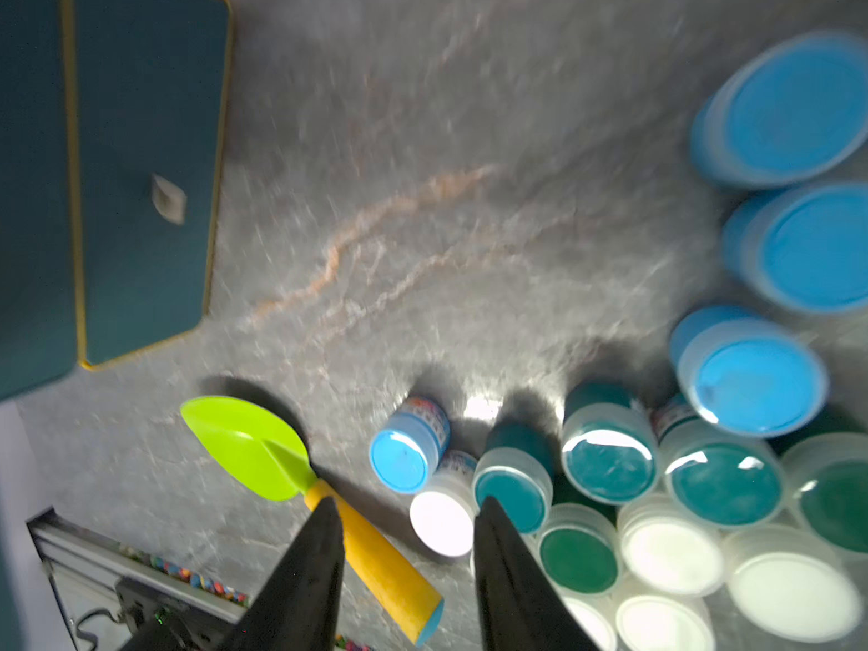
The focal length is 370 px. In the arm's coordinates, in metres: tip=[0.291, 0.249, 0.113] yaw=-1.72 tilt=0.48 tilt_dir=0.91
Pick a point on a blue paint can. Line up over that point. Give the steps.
Blue paint can: at (754, 381)
Going straight down, the gripper lands at: (491, 371)
Gap right in the image: about 0.087 m
Gap up in the image: about 0.024 m (measured in the arm's xy plane; from this camera angle, the point appears below the landing spot)
Image right, in the arm's axes = (cos(yaw), sin(yaw)) = (cos(-1.72), sin(-1.72)) = (-0.149, -0.989)
Image up, in the arm's axes = (-sin(yaw), cos(yaw)) = (0.989, -0.149)
Move = gap right * image right + gap up * image up = 0.087 * (-0.149, -0.989) + 0.024 * (0.989, -0.149) = (0.011, -0.090) m
Goal = tip + move = (0.291, 0.249) + (0.011, -0.090) = (0.302, 0.159) m
Length of the move = sqrt(0.011^2 + (-0.090)^2) = 0.091 m
Lined up to begin with (within 0.02 m)? 0.091 >= 0.02, so no
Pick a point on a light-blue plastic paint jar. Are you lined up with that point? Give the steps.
Light-blue plastic paint jar: at (791, 115)
Going straight down, the gripper lands at: (491, 371)
Gap right in the image: about 0.084 m
Gap up in the image: about 0.096 m
Image right, in the arm's axes = (cos(yaw), sin(yaw)) = (cos(-1.72), sin(-1.72)) = (-0.149, -0.989)
Image up, in the arm's axes = (-sin(yaw), cos(yaw)) = (0.989, -0.149)
Move = gap right * image right + gap up * image up = 0.084 * (-0.149, -0.989) + 0.096 * (0.989, -0.149) = (0.082, -0.097) m
Goal = tip + move = (0.291, 0.249) + (0.082, -0.097) = (0.373, 0.152) m
Length of the move = sqrt(0.082^2 + (-0.097)^2) = 0.127 m
Lined up (within 0.02 m)? 0.127 >= 0.02, so no
